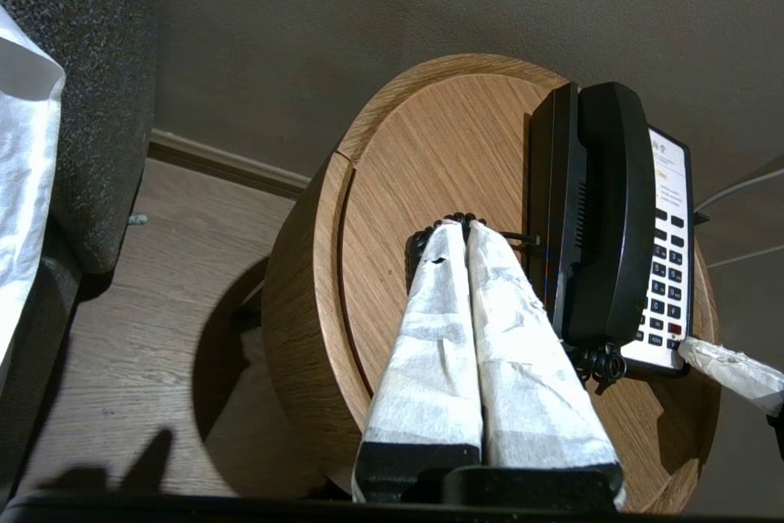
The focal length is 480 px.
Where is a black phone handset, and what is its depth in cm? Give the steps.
Position in the image: (591, 191)
Opposite edges: (591, 86), (591, 374)
Size in the image = 374 − 86 = 288 px
Physical size ≈ 22.1 cm
Distance = focal length × physical size / size in the image = 480 × 22.1 / 288 = 36.8 cm
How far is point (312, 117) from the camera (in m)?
0.723
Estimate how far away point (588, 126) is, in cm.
36.7
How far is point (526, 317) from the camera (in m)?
0.090
